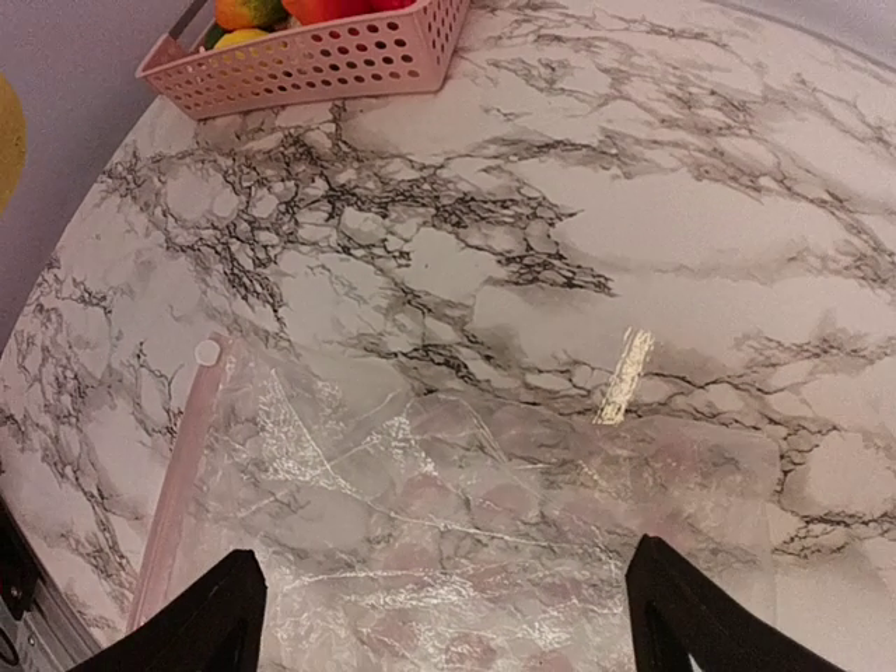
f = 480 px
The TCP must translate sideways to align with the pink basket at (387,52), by 4cm left.
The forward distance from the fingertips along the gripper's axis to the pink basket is 30cm.
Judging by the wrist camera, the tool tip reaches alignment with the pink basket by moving up.
